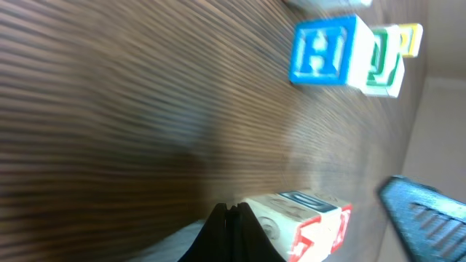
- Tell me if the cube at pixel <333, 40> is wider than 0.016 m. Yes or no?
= yes
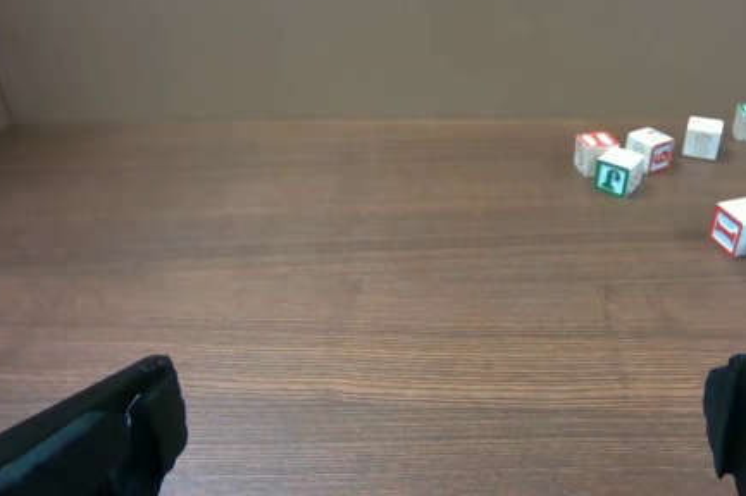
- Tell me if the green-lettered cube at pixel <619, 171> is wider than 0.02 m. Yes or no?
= yes
